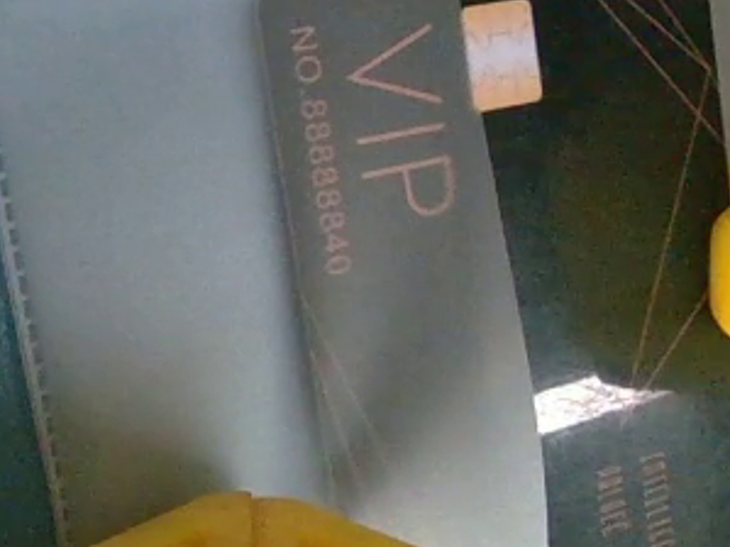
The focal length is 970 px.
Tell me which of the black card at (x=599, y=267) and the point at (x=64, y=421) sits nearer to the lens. the point at (x=64, y=421)
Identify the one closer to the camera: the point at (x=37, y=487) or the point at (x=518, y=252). the point at (x=37, y=487)
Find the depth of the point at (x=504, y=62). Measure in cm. 9.8 centimetres
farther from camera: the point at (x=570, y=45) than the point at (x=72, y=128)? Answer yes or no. yes
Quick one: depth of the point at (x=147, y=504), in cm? 8.5 centimetres
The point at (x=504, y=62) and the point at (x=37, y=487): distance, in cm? 5.9 centimetres
